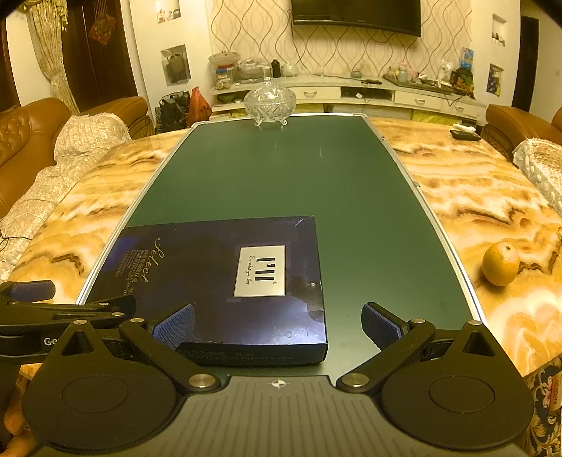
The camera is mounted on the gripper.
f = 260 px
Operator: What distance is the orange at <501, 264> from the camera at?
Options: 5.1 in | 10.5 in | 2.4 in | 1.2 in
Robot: 10.5 in
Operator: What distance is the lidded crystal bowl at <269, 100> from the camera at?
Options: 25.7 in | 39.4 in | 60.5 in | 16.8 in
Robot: 25.7 in
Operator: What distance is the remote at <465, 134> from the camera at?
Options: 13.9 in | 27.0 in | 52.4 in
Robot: 27.0 in
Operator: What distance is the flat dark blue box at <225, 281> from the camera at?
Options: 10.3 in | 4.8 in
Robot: 10.3 in
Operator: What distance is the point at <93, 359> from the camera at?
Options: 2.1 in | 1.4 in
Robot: 2.1 in
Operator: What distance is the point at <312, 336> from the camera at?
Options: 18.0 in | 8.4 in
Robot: 8.4 in
